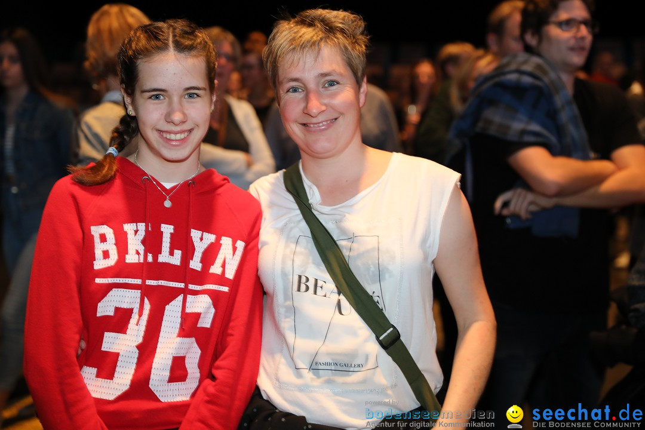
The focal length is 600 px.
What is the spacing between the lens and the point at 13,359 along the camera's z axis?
2.85 metres

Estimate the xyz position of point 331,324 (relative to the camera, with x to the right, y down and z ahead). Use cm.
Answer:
(2, 29, 158)

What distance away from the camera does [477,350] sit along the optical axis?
1.65 meters

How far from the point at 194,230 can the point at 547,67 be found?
1.45 meters

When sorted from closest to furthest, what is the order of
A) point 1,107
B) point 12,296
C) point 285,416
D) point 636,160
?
point 285,416 < point 636,160 < point 12,296 < point 1,107

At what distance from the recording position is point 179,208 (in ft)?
5.60

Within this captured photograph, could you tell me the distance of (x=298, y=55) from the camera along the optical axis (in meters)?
1.68

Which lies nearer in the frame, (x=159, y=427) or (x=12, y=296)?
(x=159, y=427)

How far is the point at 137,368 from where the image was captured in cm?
156

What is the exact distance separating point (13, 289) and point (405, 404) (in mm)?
2057

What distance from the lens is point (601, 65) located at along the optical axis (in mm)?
8203

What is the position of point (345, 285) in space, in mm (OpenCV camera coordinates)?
(61, 185, 1591)

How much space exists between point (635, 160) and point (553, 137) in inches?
13.2

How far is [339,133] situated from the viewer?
67.5 inches

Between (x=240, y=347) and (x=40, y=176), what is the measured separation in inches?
85.1

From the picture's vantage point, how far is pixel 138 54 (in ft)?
5.60

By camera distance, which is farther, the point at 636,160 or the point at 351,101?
the point at 636,160

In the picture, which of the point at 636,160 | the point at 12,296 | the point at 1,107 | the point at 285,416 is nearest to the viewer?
the point at 285,416

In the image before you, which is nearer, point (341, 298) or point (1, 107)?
point (341, 298)

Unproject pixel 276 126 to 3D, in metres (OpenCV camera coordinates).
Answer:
(-0.26, -0.50, 3.42)

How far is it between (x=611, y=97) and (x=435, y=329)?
132 cm

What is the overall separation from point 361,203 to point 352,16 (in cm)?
56

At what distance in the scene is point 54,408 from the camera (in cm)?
149
